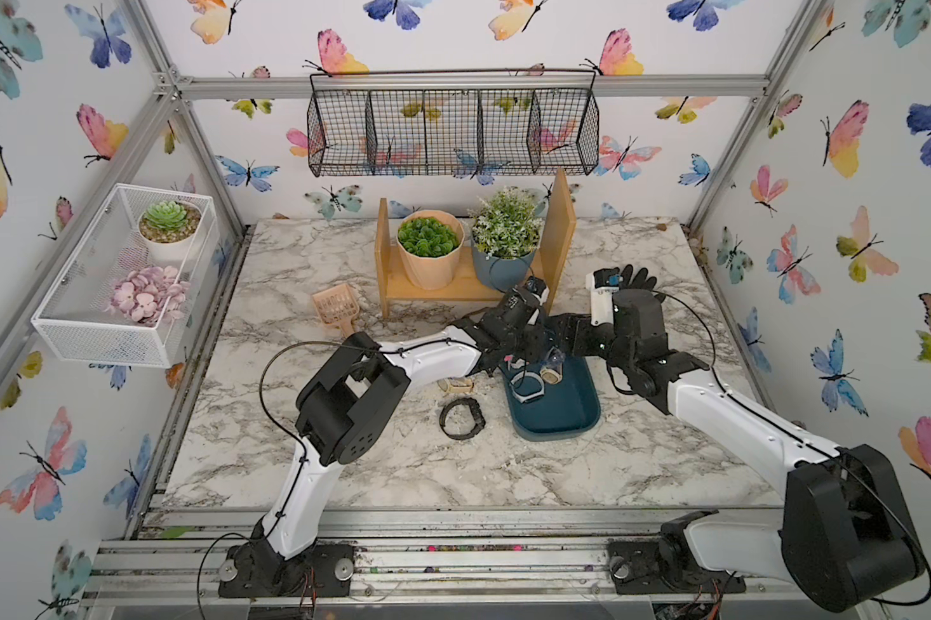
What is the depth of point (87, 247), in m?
0.667
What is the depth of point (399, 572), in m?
0.765
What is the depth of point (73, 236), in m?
0.675
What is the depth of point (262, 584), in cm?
68.8
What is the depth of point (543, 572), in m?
0.762
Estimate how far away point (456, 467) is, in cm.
86.1
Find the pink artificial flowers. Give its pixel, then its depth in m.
(150, 294), 0.635 m
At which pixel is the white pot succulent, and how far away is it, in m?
(166, 229), 0.726 m
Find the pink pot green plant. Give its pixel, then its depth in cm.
(429, 242), 93.2 cm
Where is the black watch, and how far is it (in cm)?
(479, 424), 87.1 cm
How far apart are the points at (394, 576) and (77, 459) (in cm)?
52.6
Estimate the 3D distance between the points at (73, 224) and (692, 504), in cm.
107.7
